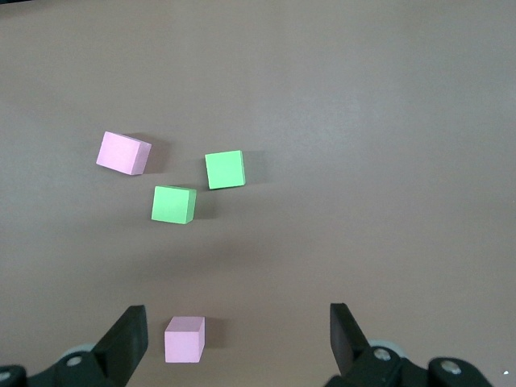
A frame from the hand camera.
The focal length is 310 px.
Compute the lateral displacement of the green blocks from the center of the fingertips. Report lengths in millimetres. left by 133
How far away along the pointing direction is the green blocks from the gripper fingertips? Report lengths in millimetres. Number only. 375
